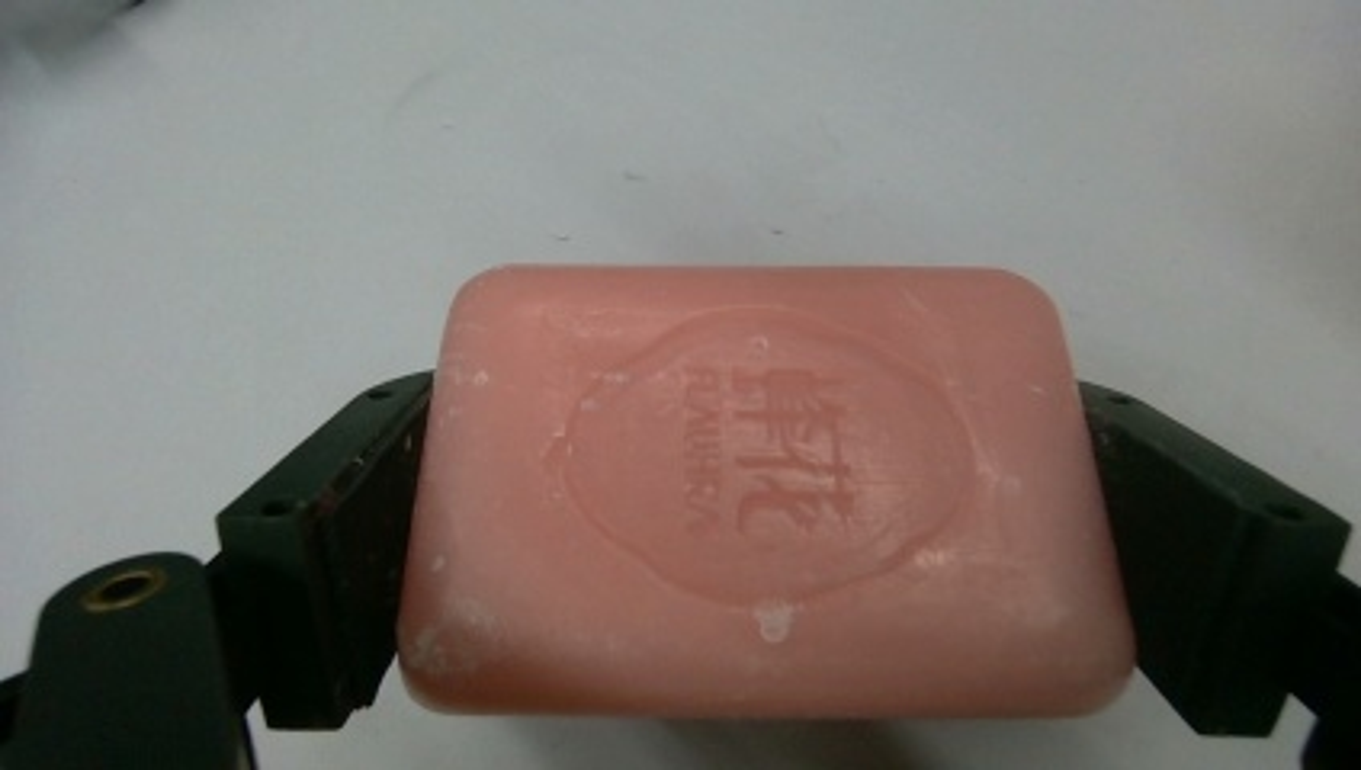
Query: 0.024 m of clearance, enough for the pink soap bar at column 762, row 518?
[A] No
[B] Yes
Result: A
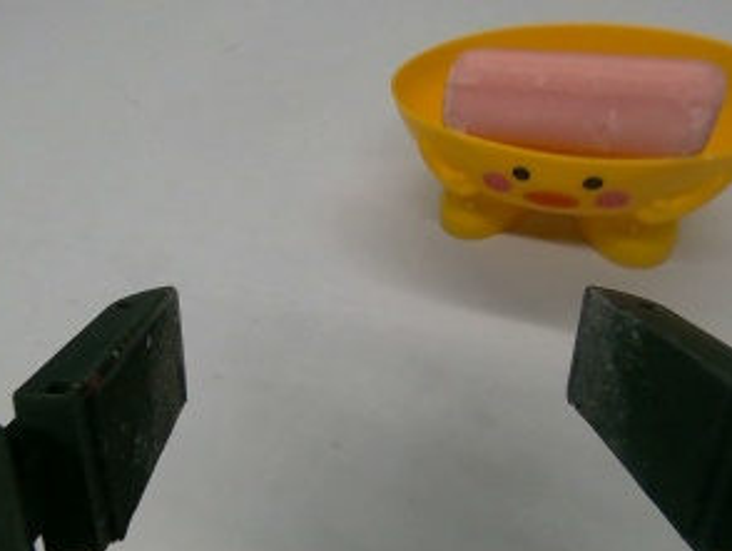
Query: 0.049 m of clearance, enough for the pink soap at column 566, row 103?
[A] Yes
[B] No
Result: A
